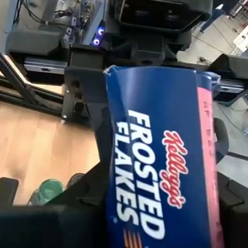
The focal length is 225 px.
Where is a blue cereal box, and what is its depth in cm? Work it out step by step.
Location: (158, 158)
Endpoints: (112, 157), (215, 156)
Span in pixels = √((215 - 112)² + (157 - 156)²) = 103 px
Actual span ≈ 3.0 cm
Distance = focal length × actual span / span in pixels = 225 × 3.0 / 103 = 6.6 cm
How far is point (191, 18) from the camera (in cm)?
13.7
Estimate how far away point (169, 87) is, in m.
0.07
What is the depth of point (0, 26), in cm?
178.3
